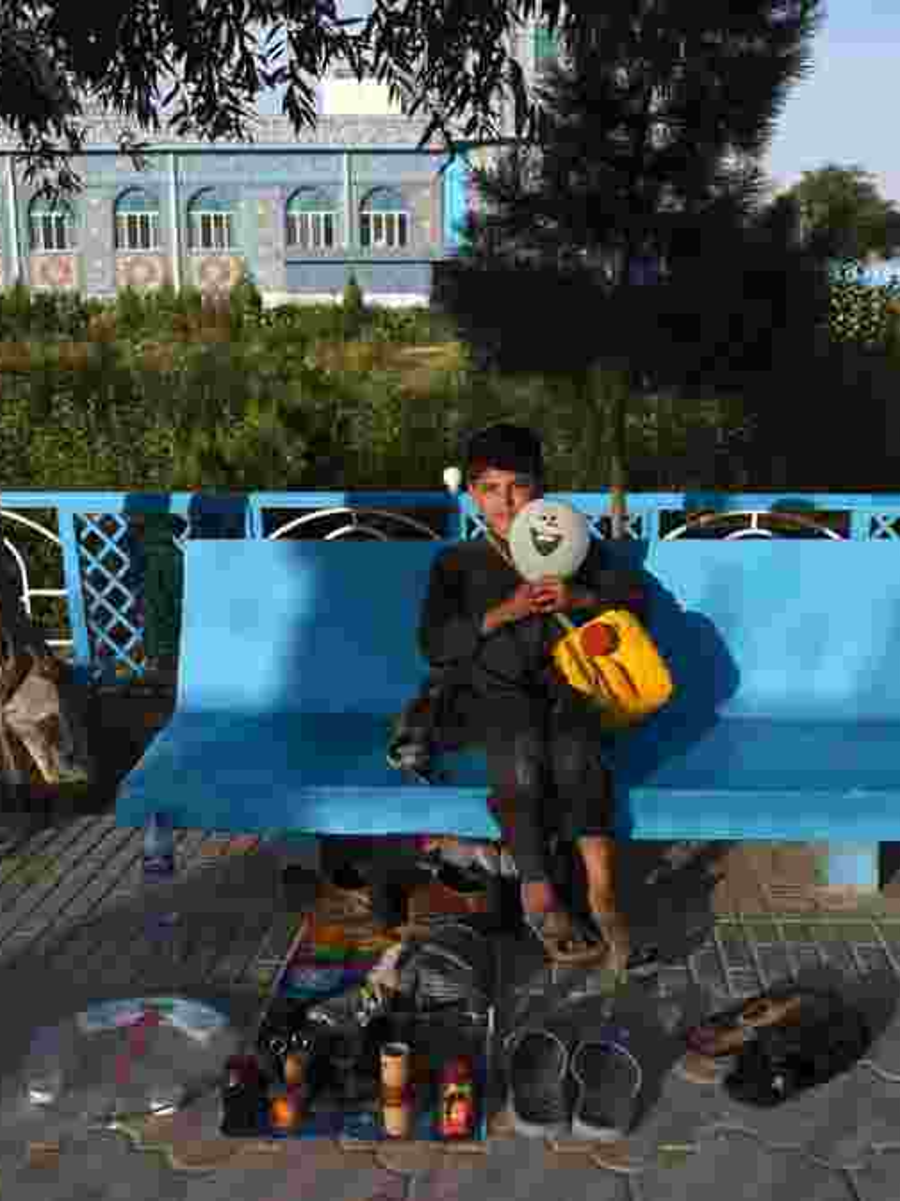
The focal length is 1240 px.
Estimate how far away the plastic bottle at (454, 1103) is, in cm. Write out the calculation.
Endpoints: (456, 1056), (456, 1140)
True size ≈ 18.6 cm
Apparent size = 1140 − 1056 = 84 px
Distance = focal length × true size ÷ apparent size = 1240 × 18.6 ÷ 84 = 274.6 cm
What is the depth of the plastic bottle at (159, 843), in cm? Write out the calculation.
Endpoints: (162, 815), (157, 879)
True size ≈ 18.4 cm
Apparent size = √((162 − 157)² + (879 − 815)²) = 64 px
Distance = focal length × true size ÷ apparent size = 1240 × 18.4 ÷ 64 = 356.5 cm
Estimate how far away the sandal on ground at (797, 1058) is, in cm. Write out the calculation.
Endpoints: (724, 1088), (865, 1019)
True size ≈ 37.3 cm
Apparent size = √((865 − 724)² + (1088 − 1019)²) = 157 px
Distance = focal length × true size ÷ apparent size = 1240 × 37.3 ÷ 157 = 294.6 cm
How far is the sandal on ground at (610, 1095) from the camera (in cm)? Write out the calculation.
Endpoints: (606, 1039), (606, 1140)
True size ≈ 23.3 cm
Apparent size = 1140 − 1039 = 101 px
Distance = focal length × true size ÷ apparent size = 1240 × 23.3 ÷ 101 = 286.1 cm
